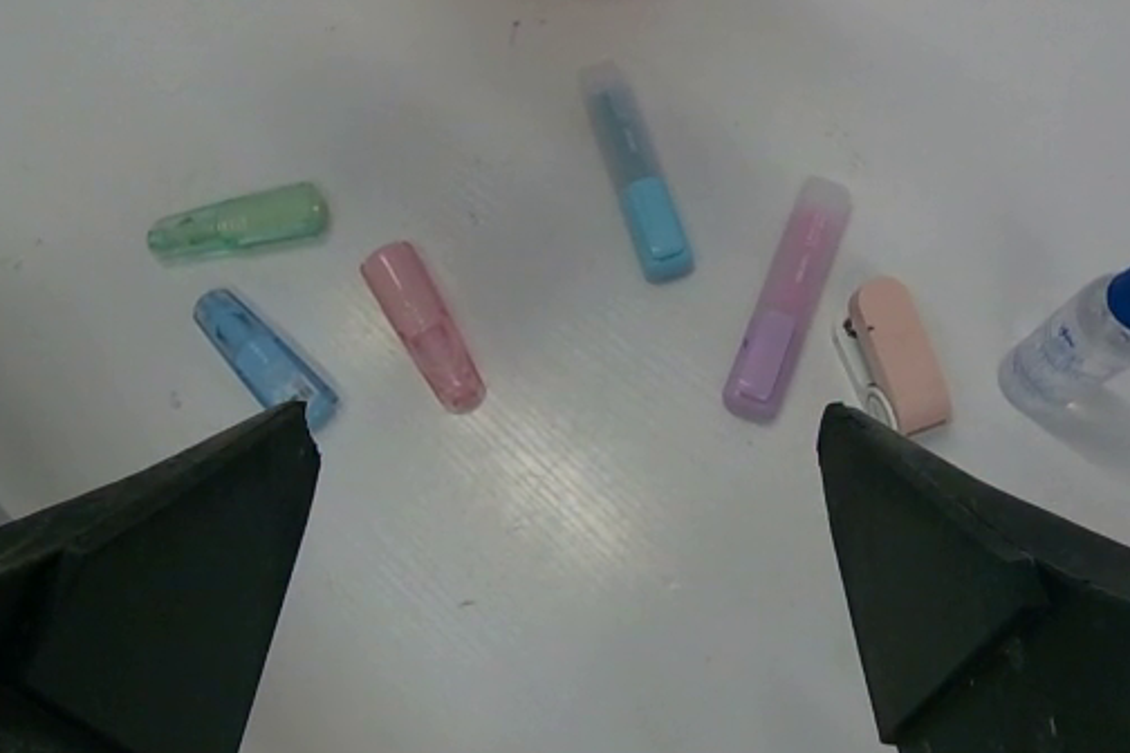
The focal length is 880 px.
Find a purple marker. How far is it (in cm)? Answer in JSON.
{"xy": [754, 388], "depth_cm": 37.3}
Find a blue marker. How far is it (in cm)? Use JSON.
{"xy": [655, 229], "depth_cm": 40.2}
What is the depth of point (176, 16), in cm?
48.0
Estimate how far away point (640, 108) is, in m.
0.444
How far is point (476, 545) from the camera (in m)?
0.368
